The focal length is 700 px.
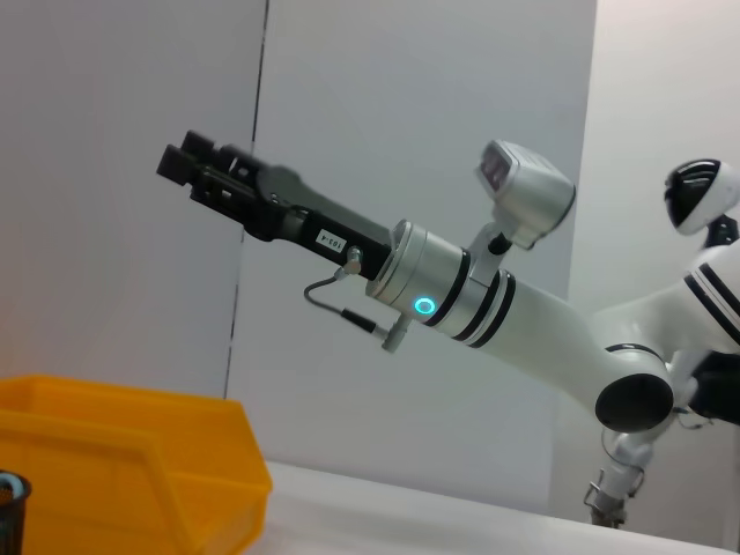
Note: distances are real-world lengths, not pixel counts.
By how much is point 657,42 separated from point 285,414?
6.886 feet

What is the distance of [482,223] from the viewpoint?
825mm

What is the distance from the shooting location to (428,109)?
0.85 m

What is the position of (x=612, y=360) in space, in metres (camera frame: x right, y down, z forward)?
(0.201, 0.064, 0.571)

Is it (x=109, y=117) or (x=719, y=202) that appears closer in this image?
(x=109, y=117)

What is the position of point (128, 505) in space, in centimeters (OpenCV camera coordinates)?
(-14.3, 13.8, 43.5)

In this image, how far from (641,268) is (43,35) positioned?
2174 millimetres

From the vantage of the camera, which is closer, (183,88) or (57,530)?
(57,530)

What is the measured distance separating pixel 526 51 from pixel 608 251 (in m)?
1.73

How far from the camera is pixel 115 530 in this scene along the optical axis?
43.7 cm

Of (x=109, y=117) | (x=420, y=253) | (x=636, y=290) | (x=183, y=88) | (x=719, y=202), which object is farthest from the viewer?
(x=636, y=290)

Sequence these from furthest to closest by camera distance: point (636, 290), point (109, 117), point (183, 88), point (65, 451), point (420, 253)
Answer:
point (636, 290) → point (183, 88) → point (109, 117) → point (420, 253) → point (65, 451)

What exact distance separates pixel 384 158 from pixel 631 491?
4.812 feet

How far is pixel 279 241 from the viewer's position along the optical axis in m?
0.89

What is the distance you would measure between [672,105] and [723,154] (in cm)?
23.0

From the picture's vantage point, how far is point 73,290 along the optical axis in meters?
0.64

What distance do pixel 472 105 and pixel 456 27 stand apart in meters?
0.10

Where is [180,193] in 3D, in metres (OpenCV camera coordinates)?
(-0.200, -0.096, 0.780)

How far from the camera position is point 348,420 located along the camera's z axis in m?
0.86

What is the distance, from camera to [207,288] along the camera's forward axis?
0.85 metres

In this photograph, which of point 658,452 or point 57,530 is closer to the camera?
point 57,530

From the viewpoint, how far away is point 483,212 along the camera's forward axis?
825 millimetres

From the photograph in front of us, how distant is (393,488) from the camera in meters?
0.82
